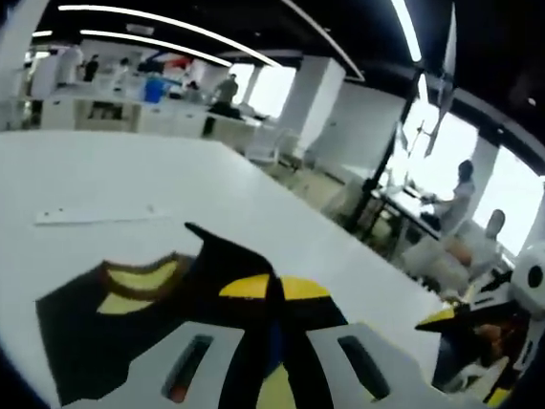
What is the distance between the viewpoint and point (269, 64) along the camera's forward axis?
16.114ft

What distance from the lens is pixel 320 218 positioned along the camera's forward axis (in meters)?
0.61

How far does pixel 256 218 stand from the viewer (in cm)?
48.0

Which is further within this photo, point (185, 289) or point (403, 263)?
point (403, 263)

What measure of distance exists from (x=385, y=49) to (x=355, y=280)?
3.73m

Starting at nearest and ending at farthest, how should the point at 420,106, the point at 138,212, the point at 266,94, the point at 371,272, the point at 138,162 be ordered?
the point at 138,212 → the point at 371,272 → the point at 138,162 → the point at 420,106 → the point at 266,94

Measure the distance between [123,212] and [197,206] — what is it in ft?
0.55

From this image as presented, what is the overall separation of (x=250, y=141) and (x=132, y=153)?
199.4cm

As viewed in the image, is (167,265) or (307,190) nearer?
(167,265)

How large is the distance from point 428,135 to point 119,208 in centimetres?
193.3

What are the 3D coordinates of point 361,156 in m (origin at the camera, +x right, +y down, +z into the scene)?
(2.013, -1.062, 4.173)

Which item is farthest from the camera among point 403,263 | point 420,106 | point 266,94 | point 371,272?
point 266,94

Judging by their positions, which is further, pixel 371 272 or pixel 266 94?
pixel 266 94

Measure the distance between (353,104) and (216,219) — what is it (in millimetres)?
4901

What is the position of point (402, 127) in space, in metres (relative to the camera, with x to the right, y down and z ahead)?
(0.514, -0.295, 0.644)

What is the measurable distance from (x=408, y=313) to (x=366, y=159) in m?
4.38

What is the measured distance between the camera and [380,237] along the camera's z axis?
225.6cm

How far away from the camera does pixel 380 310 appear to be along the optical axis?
0.32m

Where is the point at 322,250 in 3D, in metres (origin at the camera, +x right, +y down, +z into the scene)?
(0.115, 0.107, 0.450)

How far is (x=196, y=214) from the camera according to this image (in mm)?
403

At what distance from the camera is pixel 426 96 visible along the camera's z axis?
2.73 metres

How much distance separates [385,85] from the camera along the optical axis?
143.54 inches

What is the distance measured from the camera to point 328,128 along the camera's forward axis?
456.3cm
